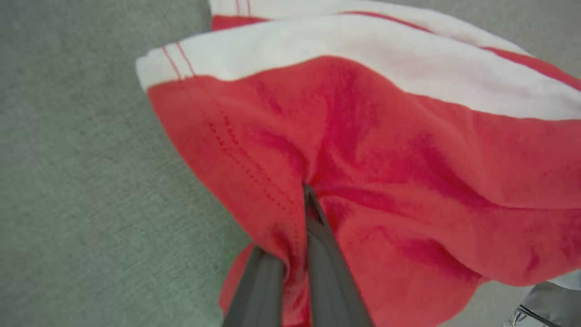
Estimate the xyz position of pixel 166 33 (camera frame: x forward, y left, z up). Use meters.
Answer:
(0.096, 0.053, 0.054)

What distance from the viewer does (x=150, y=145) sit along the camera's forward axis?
0.096m

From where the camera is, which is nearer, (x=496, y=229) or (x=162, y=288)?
(x=162, y=288)

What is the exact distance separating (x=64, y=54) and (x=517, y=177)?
0.811 ft

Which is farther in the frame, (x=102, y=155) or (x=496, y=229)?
(x=496, y=229)

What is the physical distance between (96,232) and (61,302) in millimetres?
35

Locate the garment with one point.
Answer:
(385,136)

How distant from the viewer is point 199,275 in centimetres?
10.2

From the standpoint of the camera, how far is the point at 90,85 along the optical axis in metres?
0.090

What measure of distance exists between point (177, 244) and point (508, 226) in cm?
19.3

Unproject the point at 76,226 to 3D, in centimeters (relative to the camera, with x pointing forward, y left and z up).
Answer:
(9.0, 8.9, -2.9)

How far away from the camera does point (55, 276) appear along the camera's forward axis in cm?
8.9

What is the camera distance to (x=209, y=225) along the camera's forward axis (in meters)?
0.101

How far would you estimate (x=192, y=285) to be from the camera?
0.332 feet

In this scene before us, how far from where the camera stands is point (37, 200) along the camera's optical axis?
0.286 ft

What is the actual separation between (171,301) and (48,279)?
5.2 centimetres

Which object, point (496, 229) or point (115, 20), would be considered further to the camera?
point (496, 229)

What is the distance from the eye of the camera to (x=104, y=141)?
9.2 centimetres
